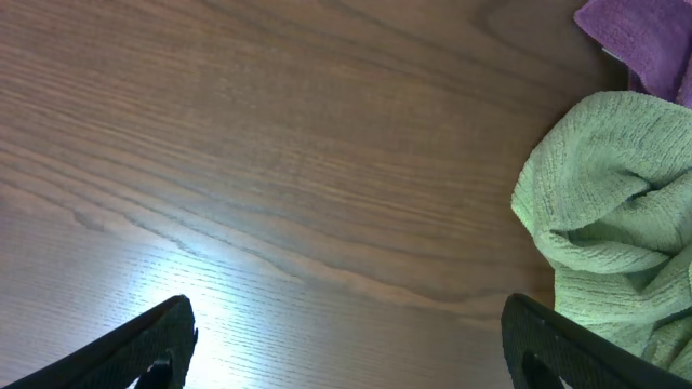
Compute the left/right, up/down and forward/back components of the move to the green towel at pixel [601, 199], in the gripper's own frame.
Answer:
20.0 cm to the right, 4.5 cm down, 17.3 cm forward
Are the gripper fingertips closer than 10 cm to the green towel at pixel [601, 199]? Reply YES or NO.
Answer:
NO
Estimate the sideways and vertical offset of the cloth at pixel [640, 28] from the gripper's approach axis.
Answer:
23.5 cm to the right, 7.5 cm up
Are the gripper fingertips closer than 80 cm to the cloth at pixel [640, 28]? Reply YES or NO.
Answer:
YES
